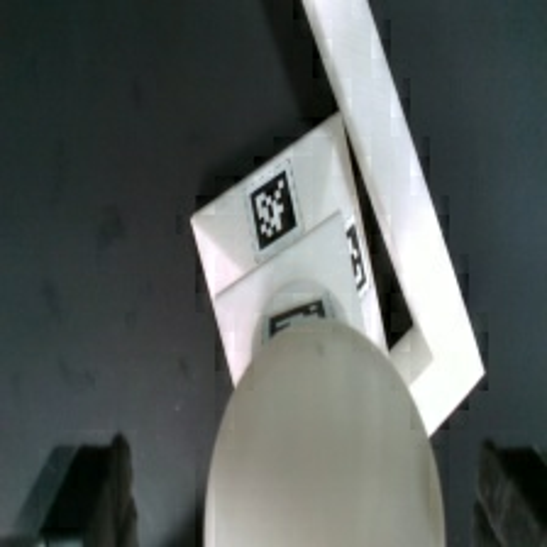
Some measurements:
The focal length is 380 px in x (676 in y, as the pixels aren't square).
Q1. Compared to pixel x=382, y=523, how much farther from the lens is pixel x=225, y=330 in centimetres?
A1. about 6.6 cm

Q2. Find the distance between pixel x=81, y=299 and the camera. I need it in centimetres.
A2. about 21.9 cm

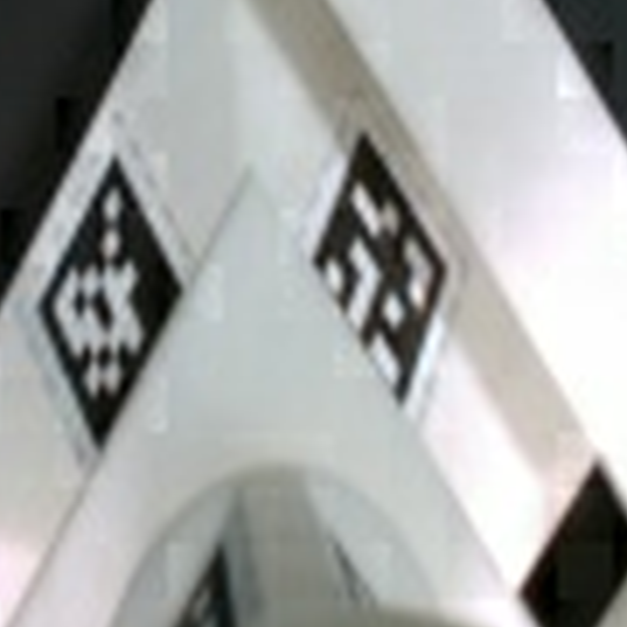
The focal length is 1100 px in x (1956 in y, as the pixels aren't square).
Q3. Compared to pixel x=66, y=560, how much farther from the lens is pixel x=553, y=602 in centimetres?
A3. about 6.7 cm

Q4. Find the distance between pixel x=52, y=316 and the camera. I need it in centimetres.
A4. about 17.8 cm

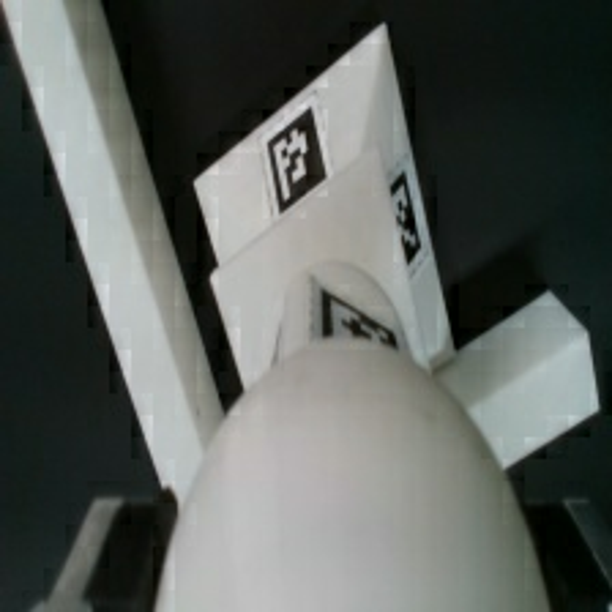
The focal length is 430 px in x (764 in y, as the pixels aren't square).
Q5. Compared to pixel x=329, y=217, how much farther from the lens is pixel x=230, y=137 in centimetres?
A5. about 5.6 cm

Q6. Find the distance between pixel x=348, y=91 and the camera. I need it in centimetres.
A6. about 16.8 cm

